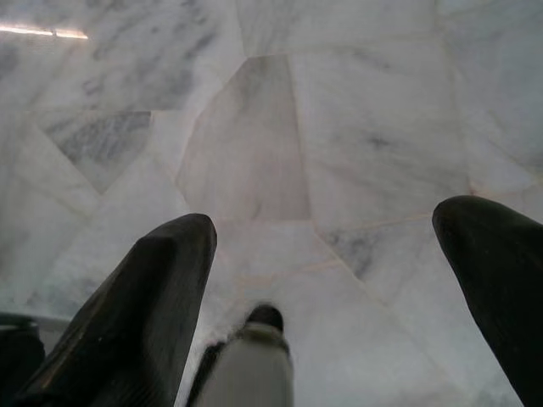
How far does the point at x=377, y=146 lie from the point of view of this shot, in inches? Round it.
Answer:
About 27 inches.
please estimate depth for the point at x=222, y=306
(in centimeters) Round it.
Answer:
I'd estimate 65 centimeters.
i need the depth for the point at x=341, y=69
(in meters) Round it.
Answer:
Roughly 0.70 meters.
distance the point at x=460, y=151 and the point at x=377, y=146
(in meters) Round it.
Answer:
Just about 0.16 meters.
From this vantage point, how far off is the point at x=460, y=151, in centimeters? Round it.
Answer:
Depth: 67 centimeters.
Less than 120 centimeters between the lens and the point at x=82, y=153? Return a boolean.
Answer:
True
